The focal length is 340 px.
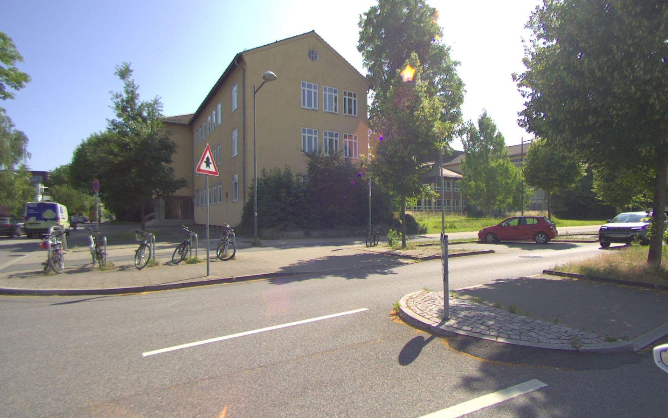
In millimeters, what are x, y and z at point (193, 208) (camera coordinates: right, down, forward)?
(-17846, -32, 43848)

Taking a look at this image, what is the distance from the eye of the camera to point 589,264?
792 centimetres

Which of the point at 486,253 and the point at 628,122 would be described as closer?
the point at 628,122

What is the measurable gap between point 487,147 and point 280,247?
42068 mm

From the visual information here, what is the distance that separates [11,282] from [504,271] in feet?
36.6

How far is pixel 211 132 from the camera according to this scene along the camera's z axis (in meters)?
34.5

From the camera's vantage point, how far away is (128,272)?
8.74 meters

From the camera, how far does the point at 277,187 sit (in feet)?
68.2

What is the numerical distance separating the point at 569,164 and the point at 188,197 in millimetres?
43455

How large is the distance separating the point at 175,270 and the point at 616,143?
10908mm

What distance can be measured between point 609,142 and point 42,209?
32.1 metres

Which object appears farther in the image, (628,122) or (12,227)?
(12,227)

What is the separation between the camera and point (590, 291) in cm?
600

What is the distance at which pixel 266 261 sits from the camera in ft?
34.1

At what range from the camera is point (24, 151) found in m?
42.4

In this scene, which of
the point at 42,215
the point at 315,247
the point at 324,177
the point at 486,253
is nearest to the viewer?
the point at 486,253

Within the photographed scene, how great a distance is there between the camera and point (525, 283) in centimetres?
672

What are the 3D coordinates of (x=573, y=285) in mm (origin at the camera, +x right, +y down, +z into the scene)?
(4486, 1379, 6435)

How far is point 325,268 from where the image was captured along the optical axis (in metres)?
9.39

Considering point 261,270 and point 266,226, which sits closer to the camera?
point 261,270

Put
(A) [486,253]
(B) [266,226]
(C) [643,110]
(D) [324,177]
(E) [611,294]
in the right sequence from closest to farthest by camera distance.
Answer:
(E) [611,294] → (C) [643,110] → (A) [486,253] → (B) [266,226] → (D) [324,177]

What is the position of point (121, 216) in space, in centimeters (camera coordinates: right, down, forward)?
(-3893, 138, 6325)

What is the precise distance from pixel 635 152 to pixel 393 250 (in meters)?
7.38
